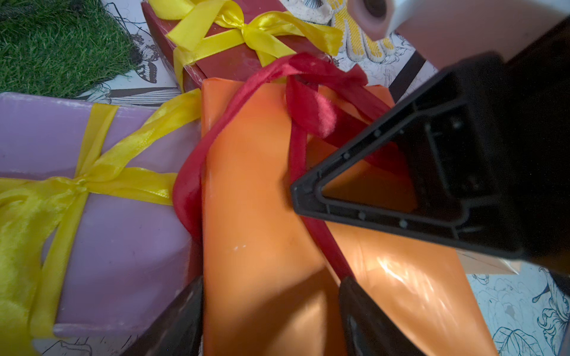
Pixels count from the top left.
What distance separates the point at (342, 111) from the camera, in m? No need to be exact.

0.12

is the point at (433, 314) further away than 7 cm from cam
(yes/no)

yes

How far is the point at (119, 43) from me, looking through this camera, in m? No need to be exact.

0.24

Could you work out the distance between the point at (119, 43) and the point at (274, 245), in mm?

298

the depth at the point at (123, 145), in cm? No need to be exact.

12

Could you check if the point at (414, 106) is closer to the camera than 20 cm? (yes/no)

yes

